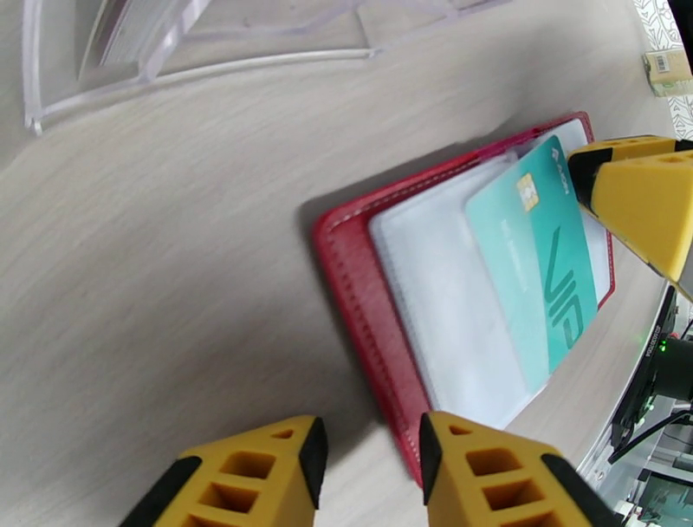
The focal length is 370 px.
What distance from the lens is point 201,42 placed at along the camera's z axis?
67 millimetres

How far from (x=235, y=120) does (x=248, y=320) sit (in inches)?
1.78

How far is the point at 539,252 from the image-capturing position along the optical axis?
4.51 inches

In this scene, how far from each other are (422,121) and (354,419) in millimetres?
87

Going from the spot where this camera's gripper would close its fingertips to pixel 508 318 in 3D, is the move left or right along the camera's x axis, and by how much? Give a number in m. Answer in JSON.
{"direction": "right", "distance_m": 0.048}

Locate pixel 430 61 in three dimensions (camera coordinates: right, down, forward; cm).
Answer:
(2.3, -6.3, 10.1)

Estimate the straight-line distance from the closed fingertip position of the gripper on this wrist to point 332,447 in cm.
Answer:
1.1

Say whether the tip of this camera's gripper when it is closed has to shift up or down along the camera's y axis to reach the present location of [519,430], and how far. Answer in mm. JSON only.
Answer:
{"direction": "down", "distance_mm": 30}

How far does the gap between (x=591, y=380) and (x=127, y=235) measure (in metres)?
0.24

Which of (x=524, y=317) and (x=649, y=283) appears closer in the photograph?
(x=524, y=317)

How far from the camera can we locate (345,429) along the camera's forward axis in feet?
0.31

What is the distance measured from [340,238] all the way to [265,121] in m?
0.03

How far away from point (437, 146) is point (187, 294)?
80 mm

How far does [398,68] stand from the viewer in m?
0.10

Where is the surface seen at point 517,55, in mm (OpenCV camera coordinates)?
(68, -88, 125)

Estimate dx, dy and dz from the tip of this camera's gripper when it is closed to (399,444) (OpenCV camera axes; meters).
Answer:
(0.011, 0.009, 0.013)

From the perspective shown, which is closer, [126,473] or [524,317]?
[126,473]

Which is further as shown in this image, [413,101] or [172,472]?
[413,101]

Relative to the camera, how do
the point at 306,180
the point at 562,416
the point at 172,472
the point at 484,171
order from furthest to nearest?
the point at 562,416
the point at 484,171
the point at 306,180
the point at 172,472

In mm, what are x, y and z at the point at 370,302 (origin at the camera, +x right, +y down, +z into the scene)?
(3, 10, 92)

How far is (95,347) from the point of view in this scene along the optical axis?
0.06m

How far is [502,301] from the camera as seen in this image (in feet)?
0.36

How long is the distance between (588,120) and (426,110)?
0.13 meters

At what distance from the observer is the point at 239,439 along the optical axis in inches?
2.78

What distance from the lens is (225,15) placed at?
0.224ft

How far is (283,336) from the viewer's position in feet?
0.28

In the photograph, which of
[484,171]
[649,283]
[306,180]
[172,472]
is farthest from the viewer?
[649,283]
